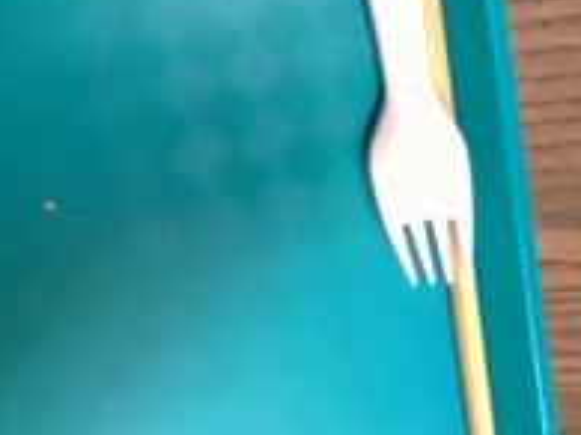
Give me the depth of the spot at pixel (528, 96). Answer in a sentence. I'd say 10.4 inches.
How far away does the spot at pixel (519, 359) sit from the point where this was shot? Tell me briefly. 10.7 inches, roughly.
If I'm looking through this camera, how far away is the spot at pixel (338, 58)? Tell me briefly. Looks like 9.7 inches.
